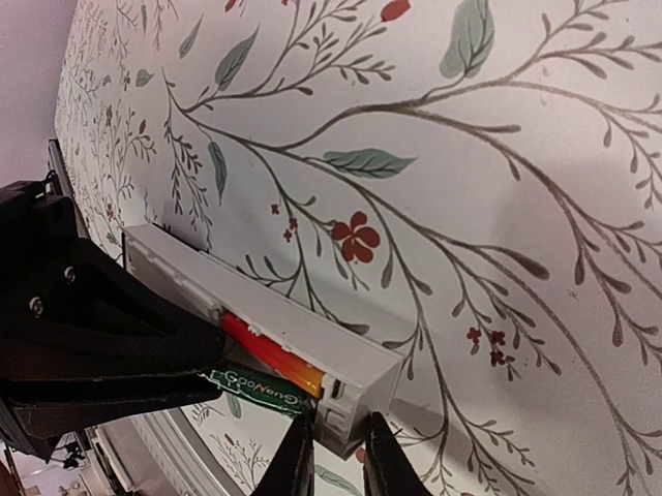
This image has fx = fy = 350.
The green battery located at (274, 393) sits 0.096 metres from the camera.
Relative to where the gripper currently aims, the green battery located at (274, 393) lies 0.018 metres left and 0.007 metres up.
